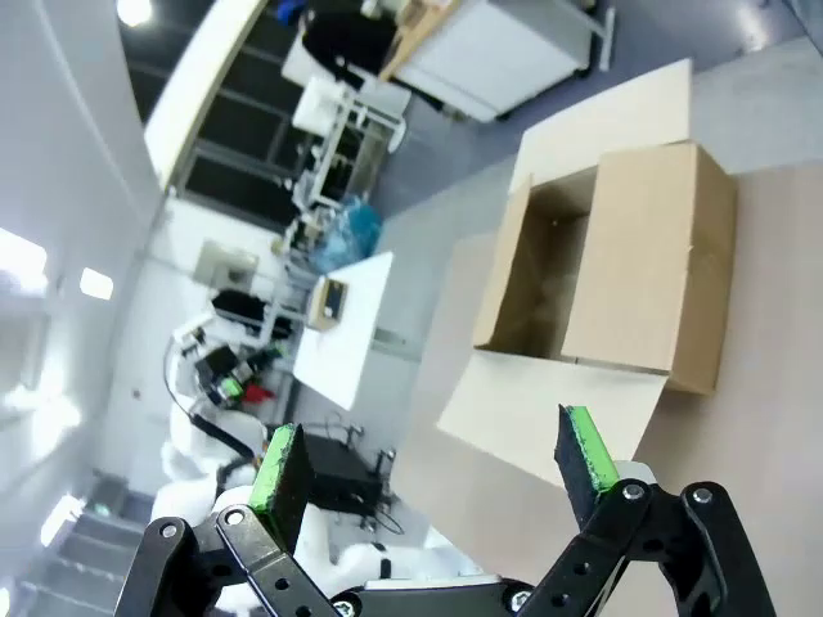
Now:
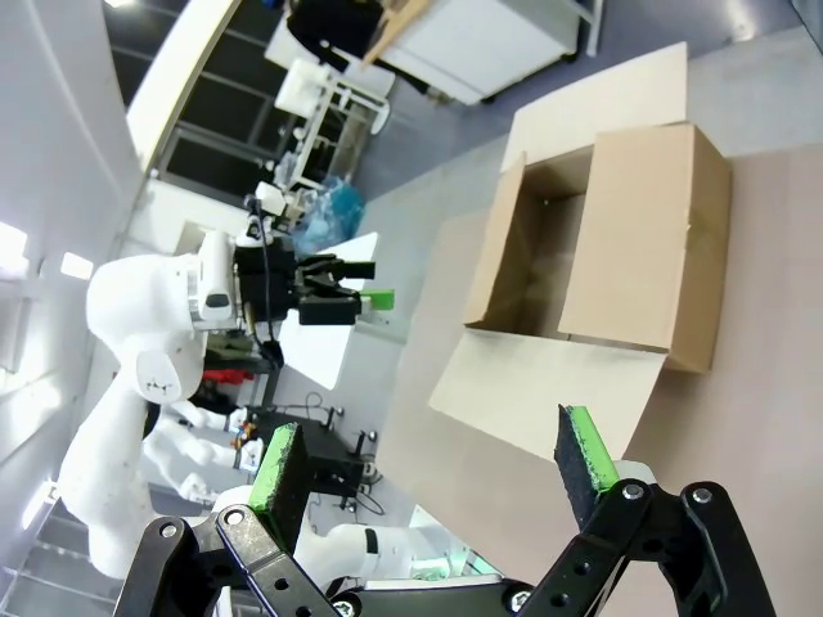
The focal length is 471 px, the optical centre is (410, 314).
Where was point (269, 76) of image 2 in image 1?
[286, 93]
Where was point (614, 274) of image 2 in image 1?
[617, 297]
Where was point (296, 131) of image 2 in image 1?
[314, 150]
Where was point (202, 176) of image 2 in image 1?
[221, 195]
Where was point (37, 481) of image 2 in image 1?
[57, 498]
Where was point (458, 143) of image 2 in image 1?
[474, 160]
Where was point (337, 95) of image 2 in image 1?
[354, 113]
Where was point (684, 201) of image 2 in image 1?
[687, 221]
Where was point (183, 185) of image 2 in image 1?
[202, 203]
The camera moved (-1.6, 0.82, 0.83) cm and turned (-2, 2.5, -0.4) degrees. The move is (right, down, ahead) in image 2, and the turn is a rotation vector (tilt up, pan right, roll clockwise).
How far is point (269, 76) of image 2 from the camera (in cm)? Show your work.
In image 1: (286, 93)
Lens distortion: too large to triangulate
Depth by eye ≈ 451.6 cm
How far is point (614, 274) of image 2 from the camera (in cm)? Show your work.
In image 1: (617, 297)
Lens distortion: too large to triangulate
Depth by eye ≈ 44.0 cm
